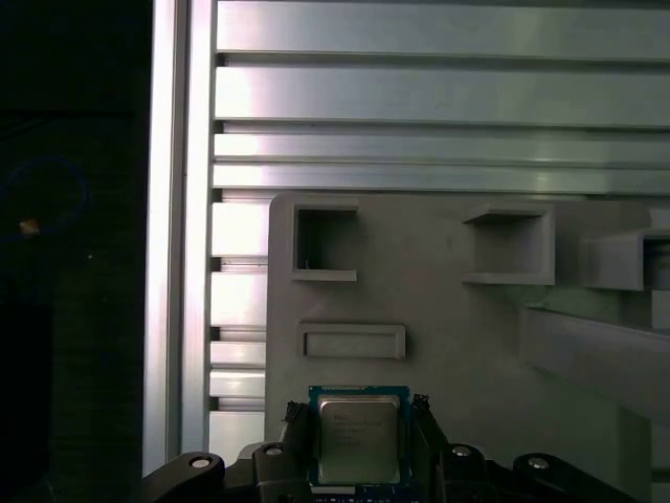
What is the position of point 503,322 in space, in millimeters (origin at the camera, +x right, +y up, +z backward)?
(94, -37, -231)

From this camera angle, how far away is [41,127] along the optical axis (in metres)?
1.08

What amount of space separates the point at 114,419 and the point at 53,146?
73.5 centimetres

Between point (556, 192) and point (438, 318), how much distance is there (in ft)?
0.34

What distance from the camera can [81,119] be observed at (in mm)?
1086

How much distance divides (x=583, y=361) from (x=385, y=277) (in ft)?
0.33

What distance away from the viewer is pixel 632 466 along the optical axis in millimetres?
232

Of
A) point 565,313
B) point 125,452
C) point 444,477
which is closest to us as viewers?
point 444,477

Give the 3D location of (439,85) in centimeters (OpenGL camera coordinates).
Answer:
(6.1, 10.0, -24.2)

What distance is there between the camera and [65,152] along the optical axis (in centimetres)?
108.3

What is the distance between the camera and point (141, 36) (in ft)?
3.57

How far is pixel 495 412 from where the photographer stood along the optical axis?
0.23 meters

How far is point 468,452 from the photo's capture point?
11.2 centimetres

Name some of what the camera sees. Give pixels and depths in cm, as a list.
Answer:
- cpu (358, 441): 14.4 cm
- shallow pocket (351, 342): 22.2 cm

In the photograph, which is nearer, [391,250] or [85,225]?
[391,250]

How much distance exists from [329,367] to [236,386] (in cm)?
5.6

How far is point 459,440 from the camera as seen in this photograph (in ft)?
0.75
